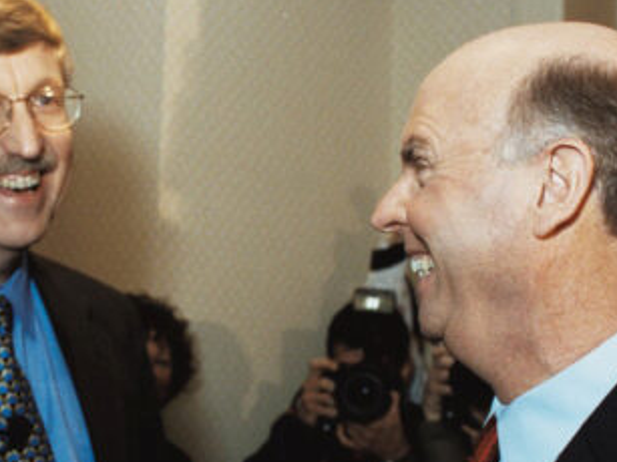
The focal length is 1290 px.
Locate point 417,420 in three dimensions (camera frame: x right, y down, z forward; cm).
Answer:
(23, 40, 271)

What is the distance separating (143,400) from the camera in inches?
72.0

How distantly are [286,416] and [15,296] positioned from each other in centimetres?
124

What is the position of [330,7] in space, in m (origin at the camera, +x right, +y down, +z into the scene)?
(0.06, -0.60, 3.50)

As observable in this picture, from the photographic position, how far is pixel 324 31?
3475 millimetres

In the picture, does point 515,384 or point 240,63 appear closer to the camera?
point 515,384

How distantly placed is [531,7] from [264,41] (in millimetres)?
691

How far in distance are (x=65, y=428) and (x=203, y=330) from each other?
57.2 inches

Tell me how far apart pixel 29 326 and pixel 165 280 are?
1312mm

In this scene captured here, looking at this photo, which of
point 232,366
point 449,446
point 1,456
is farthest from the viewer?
point 232,366

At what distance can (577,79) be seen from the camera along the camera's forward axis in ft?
3.94

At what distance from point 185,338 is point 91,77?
27.6 inches

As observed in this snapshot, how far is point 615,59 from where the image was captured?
121cm

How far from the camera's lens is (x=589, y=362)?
1160 mm

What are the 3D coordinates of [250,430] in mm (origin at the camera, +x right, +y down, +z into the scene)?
(-148, 506, 3229)

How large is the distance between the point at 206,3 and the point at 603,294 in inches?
81.9

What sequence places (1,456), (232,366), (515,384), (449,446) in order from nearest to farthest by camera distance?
(515,384), (1,456), (449,446), (232,366)

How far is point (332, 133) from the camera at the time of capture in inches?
138

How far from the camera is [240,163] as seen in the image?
3.20 metres

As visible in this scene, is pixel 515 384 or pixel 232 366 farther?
pixel 232 366

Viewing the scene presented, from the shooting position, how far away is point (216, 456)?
10.3 ft

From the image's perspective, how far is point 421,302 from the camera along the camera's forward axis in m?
1.29

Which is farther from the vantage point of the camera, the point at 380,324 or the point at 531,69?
the point at 380,324
